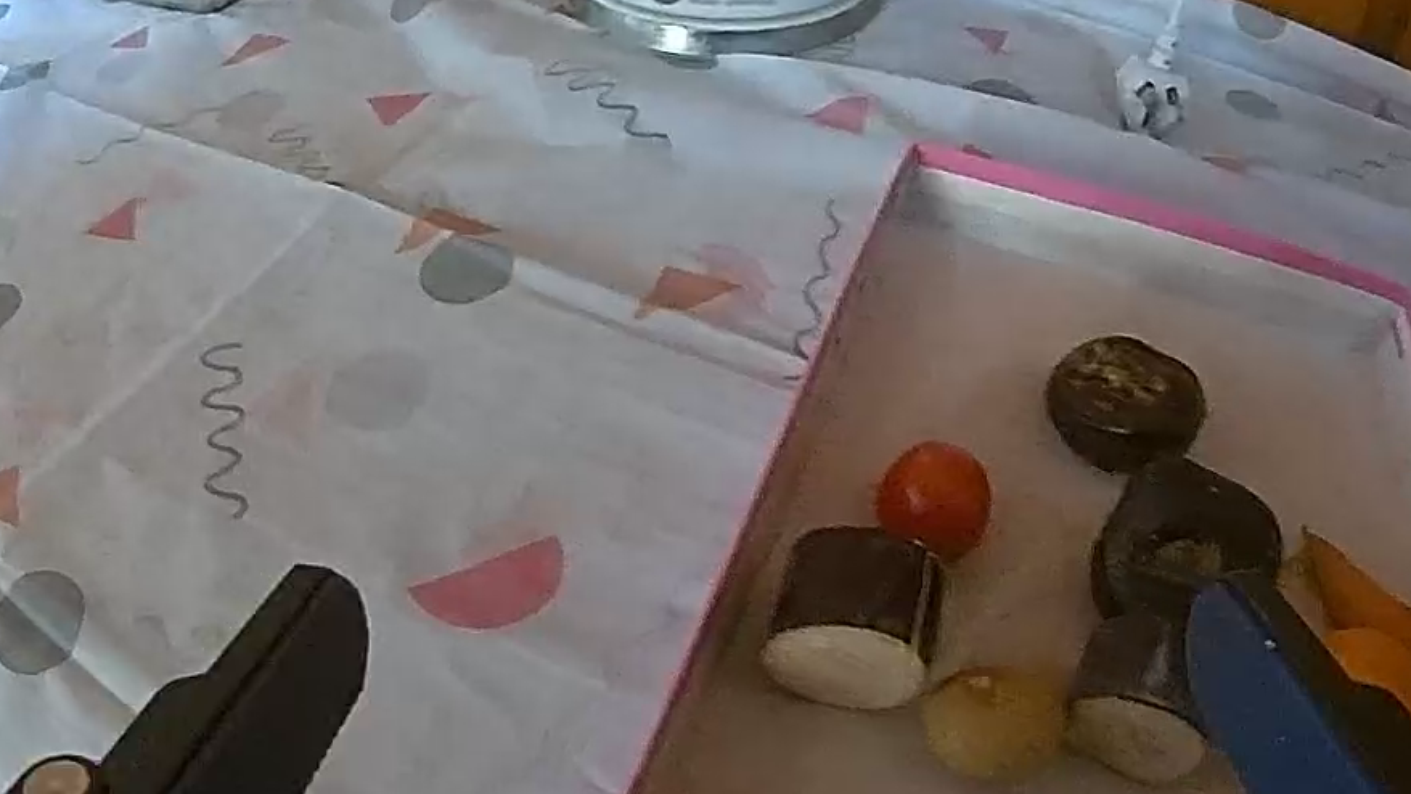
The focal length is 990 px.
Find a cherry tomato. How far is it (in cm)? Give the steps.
Location: (929, 492)
Edges: (889, 468), (985, 523)
Size in pixels = √((985 - 889)² + (523 - 468)²) = 111 px
Real size ≈ 2.6 cm
Depth = focal length · real size / size in pixels = 990 · 2.6 / 111 = 23.2 cm
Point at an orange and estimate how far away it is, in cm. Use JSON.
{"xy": [1386, 659], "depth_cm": 17.5}
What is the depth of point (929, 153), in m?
0.323
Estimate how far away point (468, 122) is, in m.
0.366
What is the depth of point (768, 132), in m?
0.360
